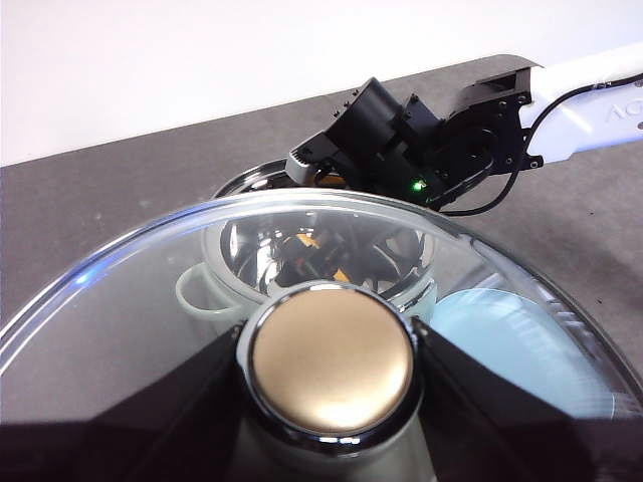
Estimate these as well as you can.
**Question:** pixel (142, 439) further than 36 mm from cam
Write 1 for yes and 0 for no.
**Answer:** 1

**Question:** pixel (573, 391) further than 200 mm from cam
Write 1 for yes and 0 for no.
**Answer:** 0

**Question:** pixel (83, 78) further than 2000 mm from cam
Write 1 for yes and 0 for no.
**Answer:** 0

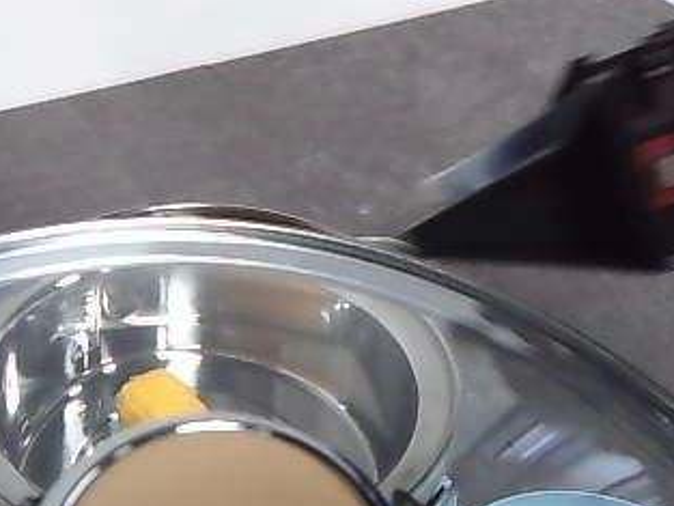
**Question:** pixel (356, 102) further than 2000 mm from cam
Write 1 for yes and 0 for no.
**Answer:** 0

**Question:** pixel (220, 246) further than 400 mm from cam
Write 1 for yes and 0 for no.
**Answer:** 0

**Question:** pixel (192, 225) further than 300 mm from cam
Write 1 for yes and 0 for no.
**Answer:** 0

